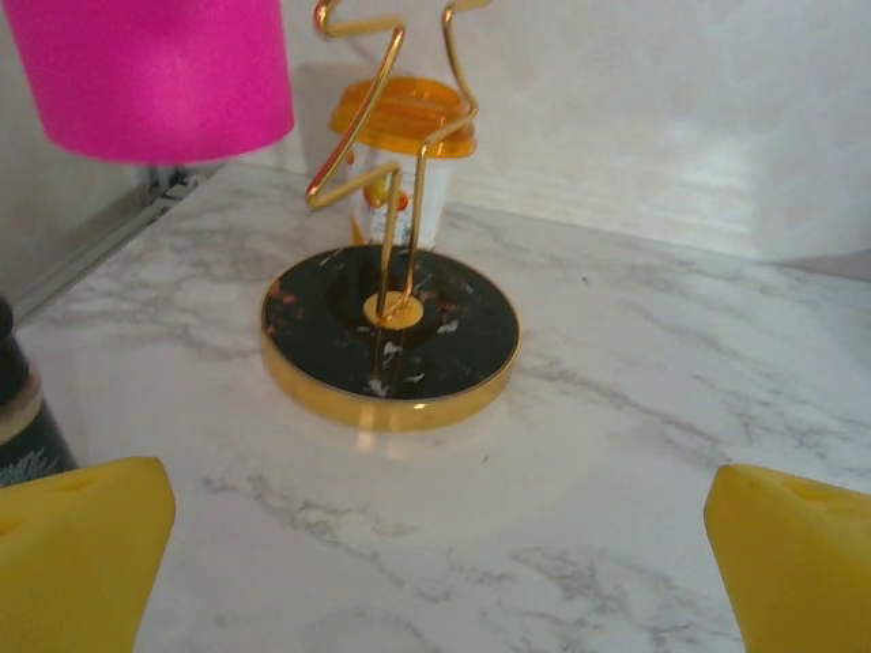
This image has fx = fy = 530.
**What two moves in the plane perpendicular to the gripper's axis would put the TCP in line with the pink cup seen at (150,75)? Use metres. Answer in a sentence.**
Aligning the claw with the pink cup seen at (150,75) in the tool frame takes 0.082 m to the left and 0.060 m up.

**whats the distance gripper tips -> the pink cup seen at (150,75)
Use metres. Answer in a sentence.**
The Euclidean distance from the gripper fingertips to the pink cup seen at (150,75) is 0.139 m.

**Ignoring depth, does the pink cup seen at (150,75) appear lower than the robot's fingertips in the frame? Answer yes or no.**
No.

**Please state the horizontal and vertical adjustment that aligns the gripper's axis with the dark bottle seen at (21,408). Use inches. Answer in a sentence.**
The in-plane displacement from the gripper axis to the dark bottle seen at (21,408) amounts to 5.3 in to the left and 1.3 in down.

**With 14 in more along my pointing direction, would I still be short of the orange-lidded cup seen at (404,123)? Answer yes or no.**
No

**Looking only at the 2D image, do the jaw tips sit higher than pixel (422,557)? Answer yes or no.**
Yes.

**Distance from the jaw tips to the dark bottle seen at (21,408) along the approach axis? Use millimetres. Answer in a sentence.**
To be level with the dark bottle seen at (21,408), the gripper must still advance 62 mm.

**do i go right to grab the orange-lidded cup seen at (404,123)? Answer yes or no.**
No

